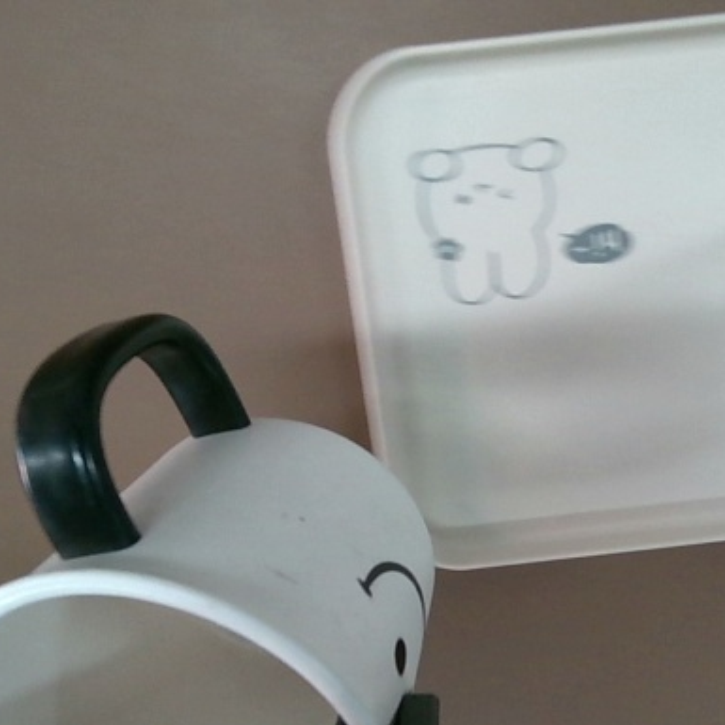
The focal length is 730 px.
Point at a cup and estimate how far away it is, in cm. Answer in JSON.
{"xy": [225, 611], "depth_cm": 12.1}
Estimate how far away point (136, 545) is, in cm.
13.0
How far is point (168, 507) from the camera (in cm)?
14.3
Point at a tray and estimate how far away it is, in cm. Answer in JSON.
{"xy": [592, 225], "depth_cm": 30.1}
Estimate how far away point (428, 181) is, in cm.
29.3
